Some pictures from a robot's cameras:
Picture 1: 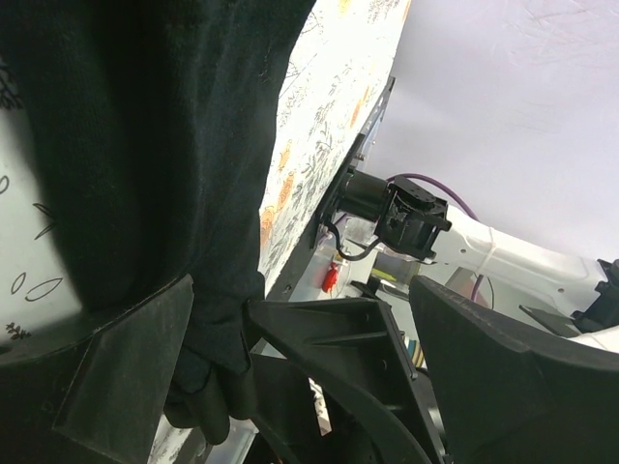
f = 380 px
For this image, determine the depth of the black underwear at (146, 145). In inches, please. 3.6 inches.
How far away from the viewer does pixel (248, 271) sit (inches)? 6.9 inches.
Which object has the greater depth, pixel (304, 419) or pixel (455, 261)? Pixel (455, 261).
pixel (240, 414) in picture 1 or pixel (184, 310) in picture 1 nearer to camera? Pixel (184, 310) in picture 1.
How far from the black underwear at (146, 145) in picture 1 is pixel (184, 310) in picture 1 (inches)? 2.8 inches.
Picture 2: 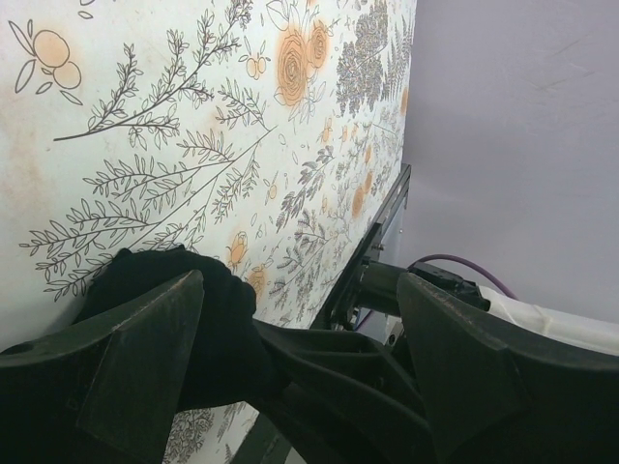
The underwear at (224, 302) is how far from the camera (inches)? 6.4 inches.
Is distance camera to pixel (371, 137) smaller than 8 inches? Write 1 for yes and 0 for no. 0
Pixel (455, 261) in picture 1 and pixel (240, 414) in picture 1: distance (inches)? 15.1 inches.
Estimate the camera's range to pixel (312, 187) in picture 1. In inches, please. 14.5 inches.
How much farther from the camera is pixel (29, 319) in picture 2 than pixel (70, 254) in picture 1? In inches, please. 0.9 inches.
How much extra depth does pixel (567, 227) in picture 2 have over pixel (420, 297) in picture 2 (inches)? 19.5 inches.
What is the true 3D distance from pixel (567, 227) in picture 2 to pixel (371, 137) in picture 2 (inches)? 16.3 inches.
